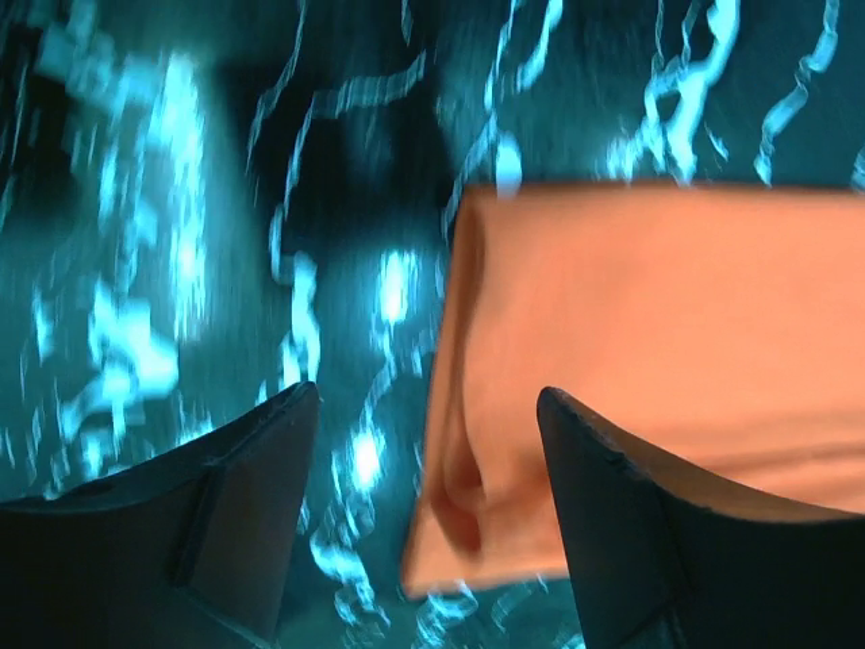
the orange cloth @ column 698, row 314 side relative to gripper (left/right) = Right.
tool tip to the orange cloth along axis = 5.1 cm.
